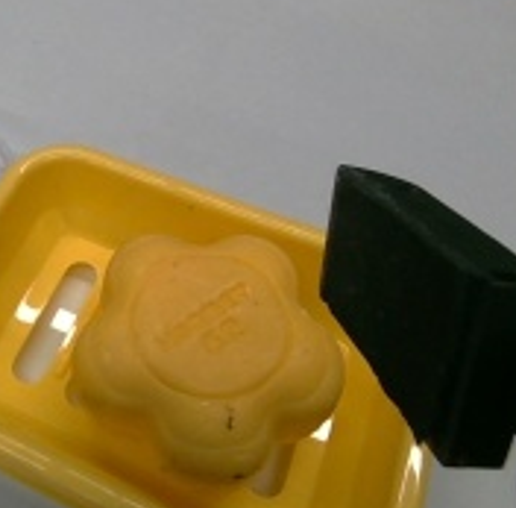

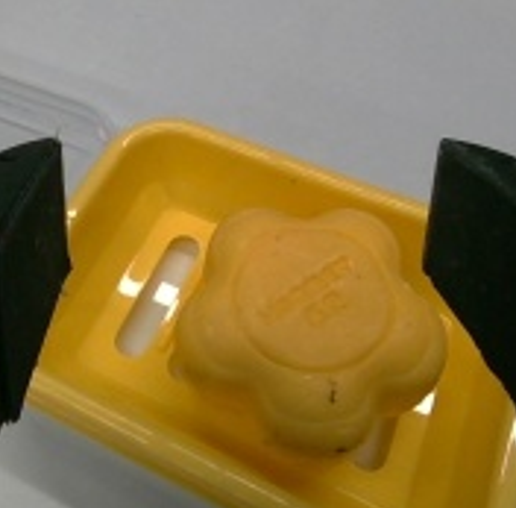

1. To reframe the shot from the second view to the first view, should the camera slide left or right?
right
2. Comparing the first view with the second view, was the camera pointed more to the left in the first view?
no
